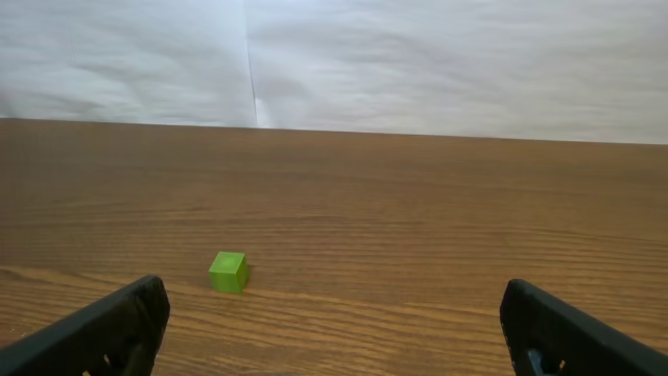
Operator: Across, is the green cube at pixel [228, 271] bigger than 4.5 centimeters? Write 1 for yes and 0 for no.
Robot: 0
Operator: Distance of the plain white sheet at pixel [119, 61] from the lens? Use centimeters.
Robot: 62.9 centimeters
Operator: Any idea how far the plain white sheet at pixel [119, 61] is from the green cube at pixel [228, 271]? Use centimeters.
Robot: 54.2 centimeters
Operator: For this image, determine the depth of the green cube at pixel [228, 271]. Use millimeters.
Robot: 304 millimeters
